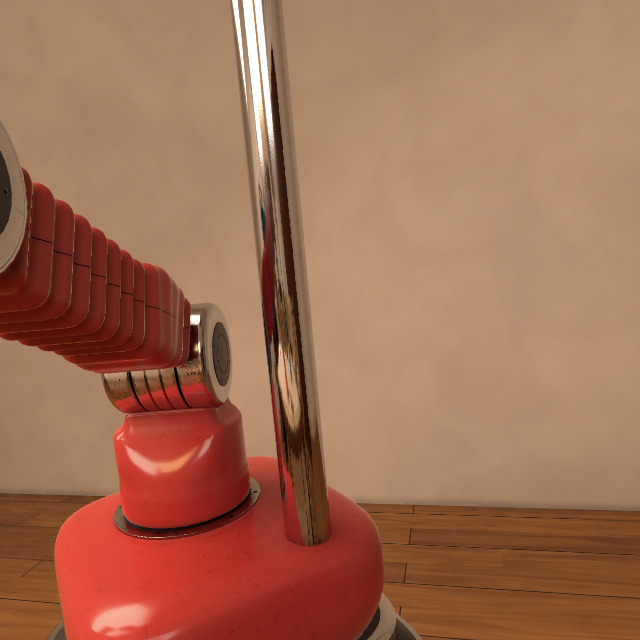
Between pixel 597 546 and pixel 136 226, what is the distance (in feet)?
7.606

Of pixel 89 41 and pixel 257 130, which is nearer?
pixel 257 130

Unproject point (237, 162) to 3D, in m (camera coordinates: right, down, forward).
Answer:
(-0.362, -0.692, 2.297)

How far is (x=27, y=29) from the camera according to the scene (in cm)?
245.1

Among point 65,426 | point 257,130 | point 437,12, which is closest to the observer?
point 257,130

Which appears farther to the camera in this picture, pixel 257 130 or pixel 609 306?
pixel 609 306

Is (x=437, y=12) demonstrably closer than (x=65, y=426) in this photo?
Yes

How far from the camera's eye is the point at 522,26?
1.963 meters

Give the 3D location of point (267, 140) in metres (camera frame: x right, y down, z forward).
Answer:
(-0.048, -0.166, 0.483)

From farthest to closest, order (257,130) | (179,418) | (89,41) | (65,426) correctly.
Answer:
(65,426)
(89,41)
(179,418)
(257,130)

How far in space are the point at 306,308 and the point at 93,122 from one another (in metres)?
2.368

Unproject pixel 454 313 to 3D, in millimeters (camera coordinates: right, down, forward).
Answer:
(557, -27, 2165)

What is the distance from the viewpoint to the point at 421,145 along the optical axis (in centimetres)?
210.6

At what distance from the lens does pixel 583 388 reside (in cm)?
208.6

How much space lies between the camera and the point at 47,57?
2.446 meters

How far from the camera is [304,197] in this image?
224.8 cm

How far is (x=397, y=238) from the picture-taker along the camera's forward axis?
2179 millimetres

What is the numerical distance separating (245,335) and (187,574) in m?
1.924

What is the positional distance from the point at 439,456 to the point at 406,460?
0.473 feet

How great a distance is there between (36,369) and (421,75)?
2.320m

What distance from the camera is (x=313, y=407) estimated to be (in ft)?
1.711

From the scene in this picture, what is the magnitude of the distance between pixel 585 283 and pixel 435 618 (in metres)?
1.327

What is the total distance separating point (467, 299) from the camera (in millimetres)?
2145
